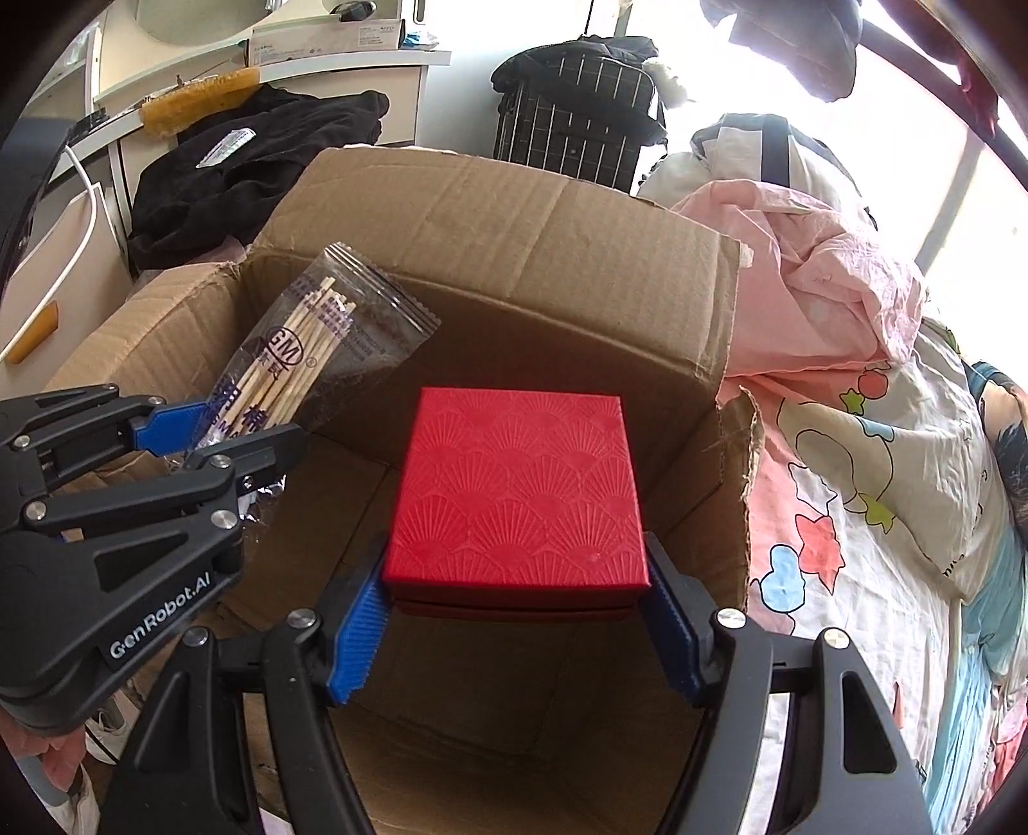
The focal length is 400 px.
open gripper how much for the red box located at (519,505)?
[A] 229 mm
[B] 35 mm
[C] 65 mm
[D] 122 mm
[C] 65 mm
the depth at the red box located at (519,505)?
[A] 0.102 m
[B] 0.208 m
[A] 0.102 m
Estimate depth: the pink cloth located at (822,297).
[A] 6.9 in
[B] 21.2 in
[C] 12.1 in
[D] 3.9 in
[C] 12.1 in
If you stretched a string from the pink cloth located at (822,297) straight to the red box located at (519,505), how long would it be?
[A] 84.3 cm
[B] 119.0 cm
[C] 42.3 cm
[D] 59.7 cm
[C] 42.3 cm
